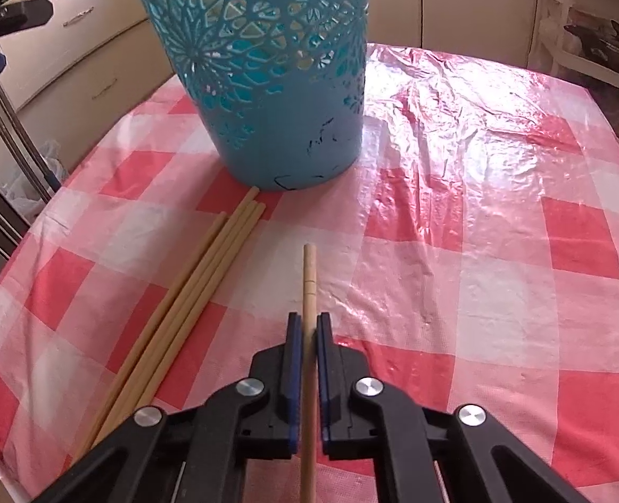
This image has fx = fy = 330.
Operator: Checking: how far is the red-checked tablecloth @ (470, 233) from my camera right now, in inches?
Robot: 6.3in.
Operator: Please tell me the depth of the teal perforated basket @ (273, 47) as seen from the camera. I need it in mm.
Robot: 119mm.
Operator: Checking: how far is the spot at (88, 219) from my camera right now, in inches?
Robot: 8.4in.
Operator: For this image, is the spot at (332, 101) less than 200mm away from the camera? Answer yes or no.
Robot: Yes.
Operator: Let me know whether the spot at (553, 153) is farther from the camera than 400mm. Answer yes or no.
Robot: No.
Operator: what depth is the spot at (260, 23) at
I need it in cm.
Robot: 10.8cm.
